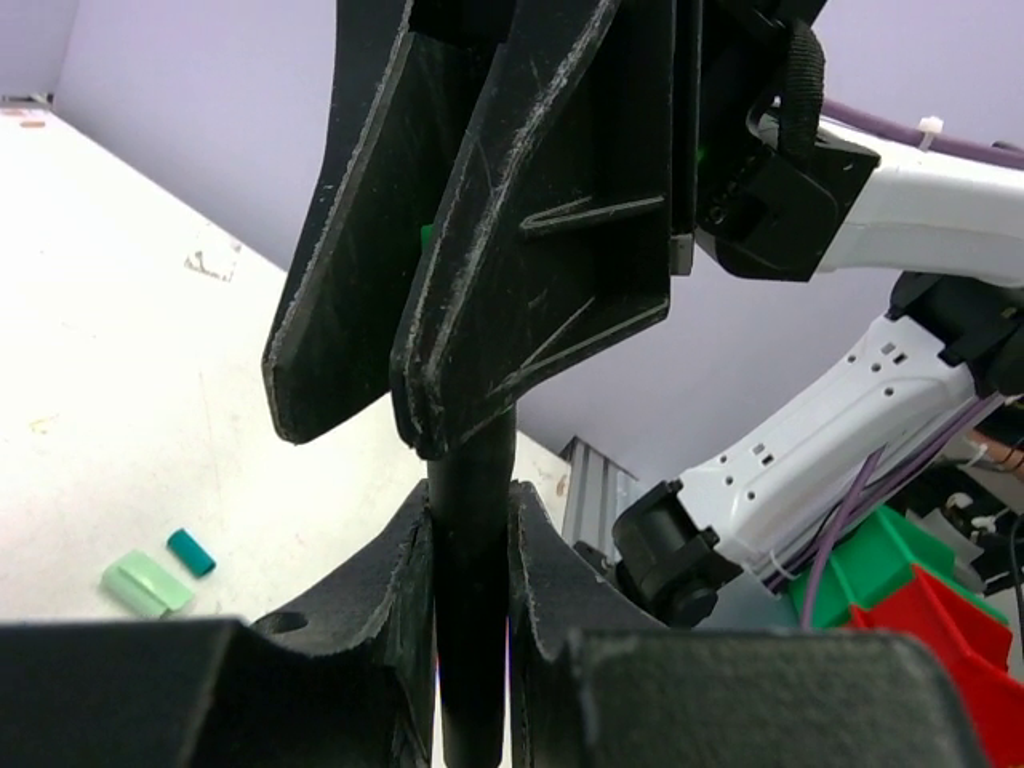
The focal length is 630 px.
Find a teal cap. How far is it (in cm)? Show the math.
Pixel: (192, 552)
Edges: (171, 533), (208, 573)
Apparent span = √((208 - 171)² + (573 - 533)²) = 54 px
Physical span ≈ 3.3 cm
Depth = focal length · physical span / apparent span = 630 · 3.3 / 54 = 38.5 cm
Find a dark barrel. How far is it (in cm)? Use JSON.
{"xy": [474, 640], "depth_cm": 11.4}
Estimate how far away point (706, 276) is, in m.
0.687
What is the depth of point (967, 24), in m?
0.552
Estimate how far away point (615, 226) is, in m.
0.126
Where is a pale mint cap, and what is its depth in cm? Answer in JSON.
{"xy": [148, 583], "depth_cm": 33.2}
